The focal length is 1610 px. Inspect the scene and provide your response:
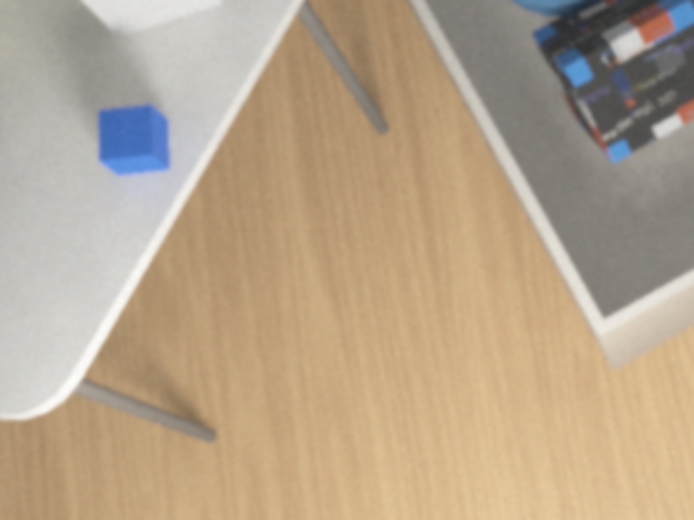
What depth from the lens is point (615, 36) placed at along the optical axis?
88.4cm

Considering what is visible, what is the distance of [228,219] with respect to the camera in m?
1.03

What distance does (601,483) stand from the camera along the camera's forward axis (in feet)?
3.09

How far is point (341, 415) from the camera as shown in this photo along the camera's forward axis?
0.98m
